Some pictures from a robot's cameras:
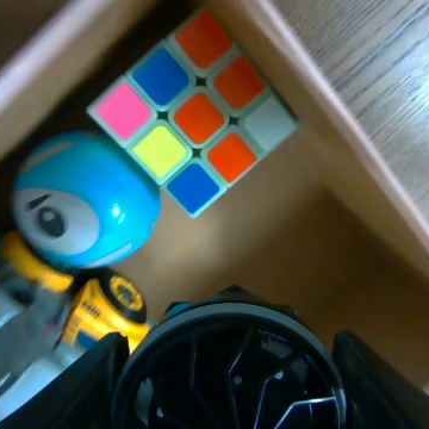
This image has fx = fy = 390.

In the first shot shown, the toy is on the left.
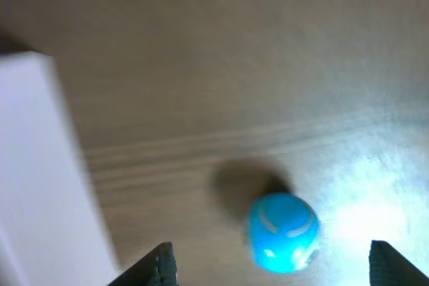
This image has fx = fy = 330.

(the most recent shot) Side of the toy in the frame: right.
